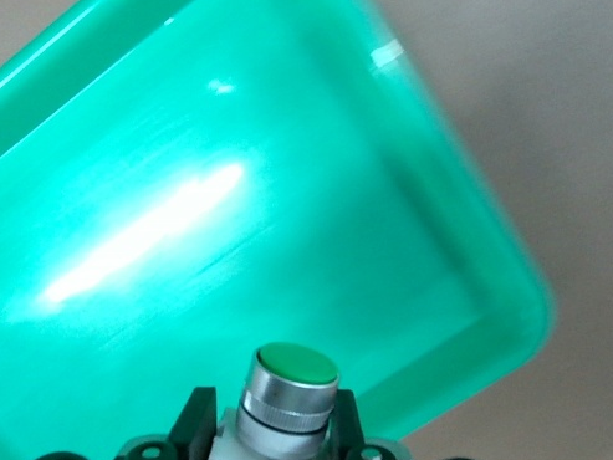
Looking at the spot at pixel (286, 415) and the spot at pixel (480, 407), the one further back is the spot at pixel (480, 407).
In the real scene, the spot at pixel (144, 60) and the spot at pixel (597, 376) are separated by 0.290 m, point to point.
The z-distance from the camera to the spot at pixel (461, 429) is 0.268 m.
The spot at pixel (410, 297) is at a depth of 0.253 m.
